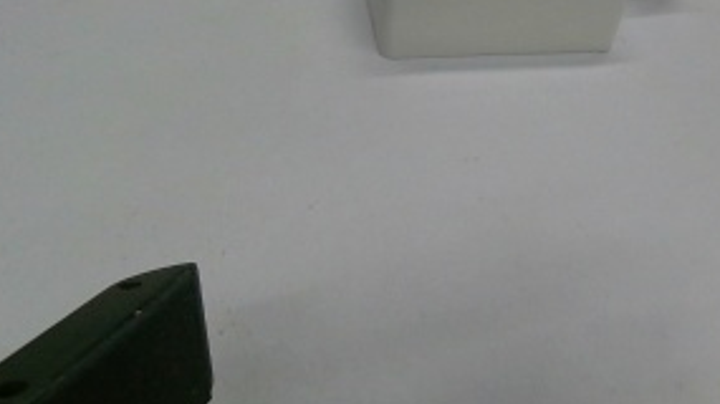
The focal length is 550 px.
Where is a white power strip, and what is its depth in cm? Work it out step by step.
Pixel: (443, 16)
Edges: (372, 16), (620, 16)
Apparent size = 620 - 372 = 248 px
Actual size ≈ 8.7 cm
Distance = focal length × actual size / apparent size = 550 × 8.7 / 248 = 19.3 cm
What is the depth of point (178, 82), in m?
0.171
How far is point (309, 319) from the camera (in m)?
0.132
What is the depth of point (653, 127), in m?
0.182
